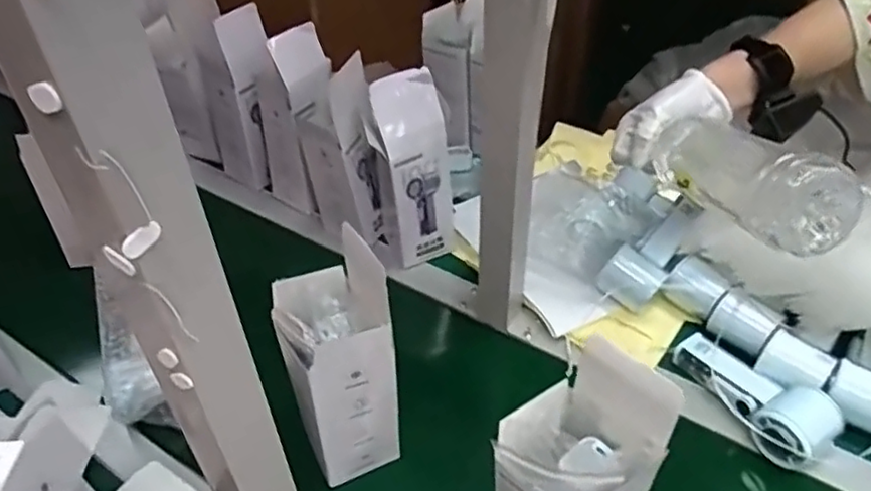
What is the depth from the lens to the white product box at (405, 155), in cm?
76.1
